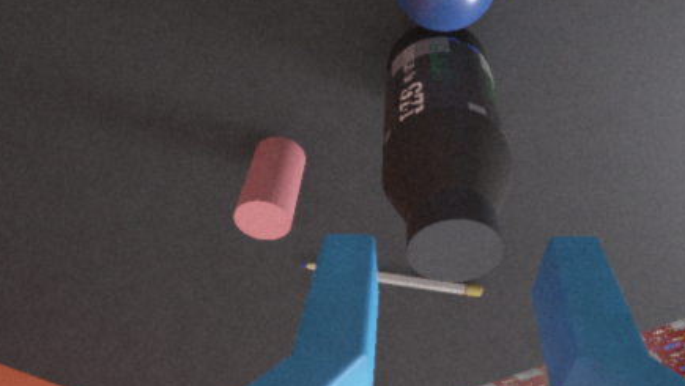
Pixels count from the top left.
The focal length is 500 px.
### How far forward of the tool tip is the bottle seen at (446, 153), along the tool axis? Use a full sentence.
The forward distance from the fingertips along the gripper's axis to the bottle seen at (446, 153) is 2.5 inches.

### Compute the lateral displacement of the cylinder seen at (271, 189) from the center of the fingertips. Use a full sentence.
I need to move sideways to line up with the cylinder seen at (271, 189), and the move is 3.0 inches left.

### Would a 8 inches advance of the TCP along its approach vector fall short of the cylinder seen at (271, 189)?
Nope

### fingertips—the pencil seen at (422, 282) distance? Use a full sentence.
From the end effector fingertips to the pencil seen at (422, 282) it is 9.5 inches.

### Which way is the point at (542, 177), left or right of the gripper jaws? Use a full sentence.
From the hand's current position, the point at (542, 177) is to the right.

